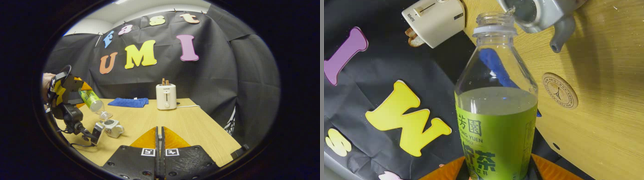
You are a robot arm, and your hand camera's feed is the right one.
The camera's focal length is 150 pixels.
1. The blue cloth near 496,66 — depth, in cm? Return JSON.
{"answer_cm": 9.2}
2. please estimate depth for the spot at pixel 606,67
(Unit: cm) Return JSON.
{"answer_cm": 15.3}
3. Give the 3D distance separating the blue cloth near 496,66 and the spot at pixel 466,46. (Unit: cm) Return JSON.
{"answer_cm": 49.8}
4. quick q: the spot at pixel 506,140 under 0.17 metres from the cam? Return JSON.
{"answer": true}
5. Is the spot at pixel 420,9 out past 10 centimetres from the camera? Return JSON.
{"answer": true}
